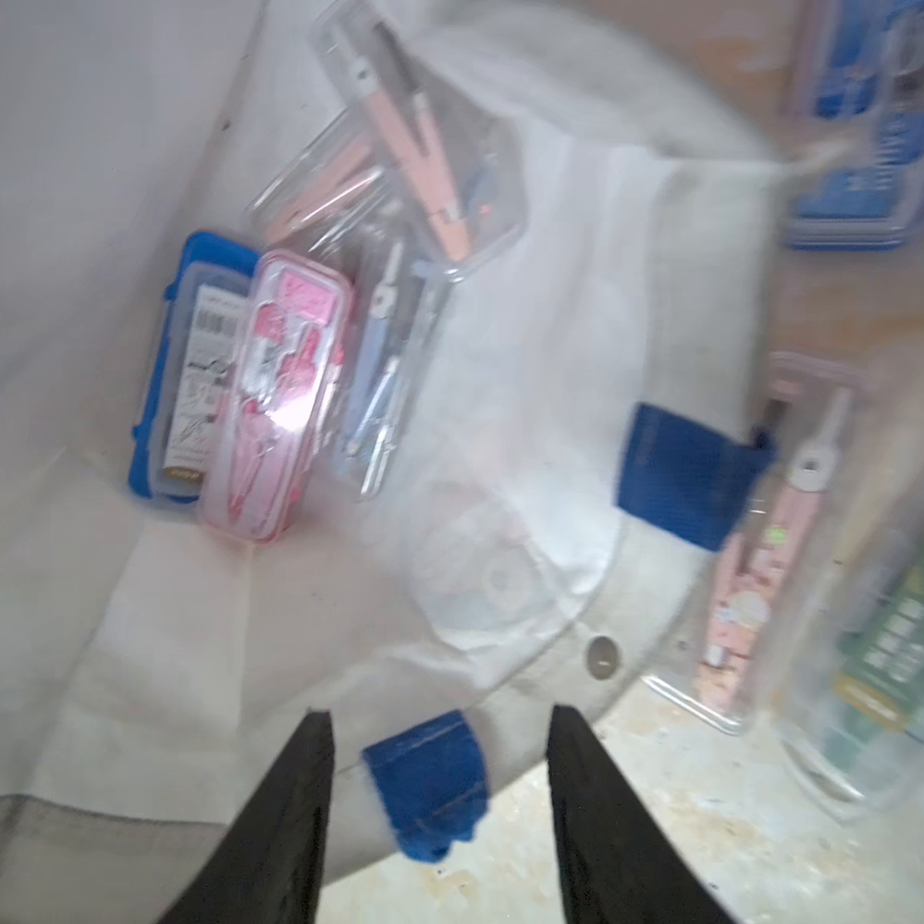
Which side of the frame must the pink case located at (282, 376) be shifted toward so it is in line with the gripper? right
Given a maximum fingertip travel of 6.9 inches, is the blue case located at (216, 258) out of reach of the gripper? yes
Moving forward 20 inches, would the gripper's fingertips stop short of the pink case located at (282, 376)? no
